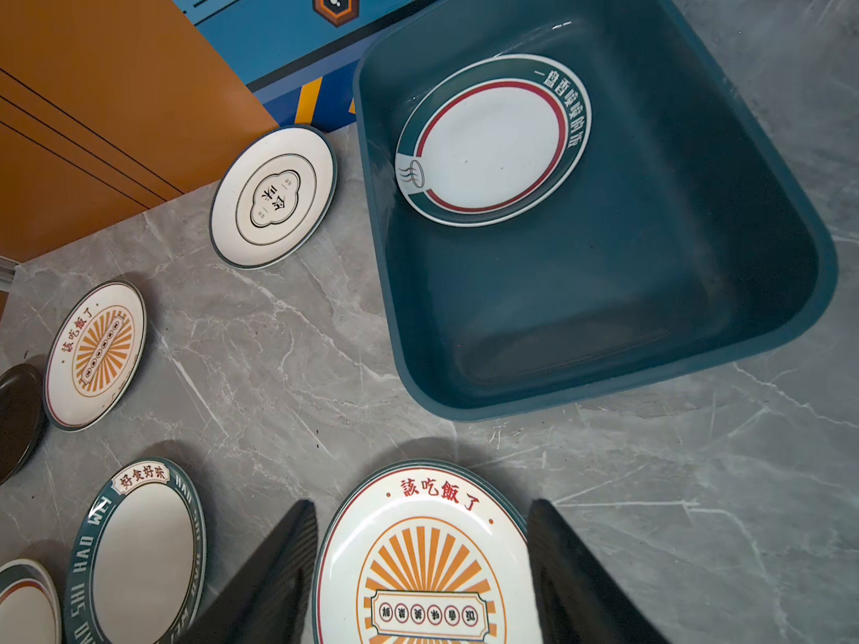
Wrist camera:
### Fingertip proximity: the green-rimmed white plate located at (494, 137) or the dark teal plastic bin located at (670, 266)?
The dark teal plastic bin

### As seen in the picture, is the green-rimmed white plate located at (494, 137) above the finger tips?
Yes

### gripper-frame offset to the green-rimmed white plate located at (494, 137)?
6.7 cm right / 7.5 cm up / 31.7 cm forward

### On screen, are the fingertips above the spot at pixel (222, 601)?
Yes

